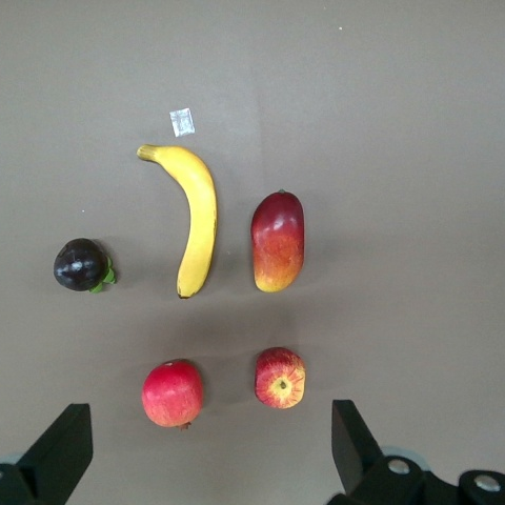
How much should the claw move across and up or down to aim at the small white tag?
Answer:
Left: 6.0 cm; up: 19.9 cm
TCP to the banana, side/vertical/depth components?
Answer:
Left: 5.8 cm; up: 14.3 cm; forward: 32.0 cm
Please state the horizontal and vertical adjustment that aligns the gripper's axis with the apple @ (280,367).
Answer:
Right: 5.8 cm; down: 10.0 cm
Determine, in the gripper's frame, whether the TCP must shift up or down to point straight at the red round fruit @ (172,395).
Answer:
Down
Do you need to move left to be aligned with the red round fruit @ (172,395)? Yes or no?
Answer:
Yes
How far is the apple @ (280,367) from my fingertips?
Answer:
34.1 cm
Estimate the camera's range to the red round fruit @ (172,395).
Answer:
48.7 cm
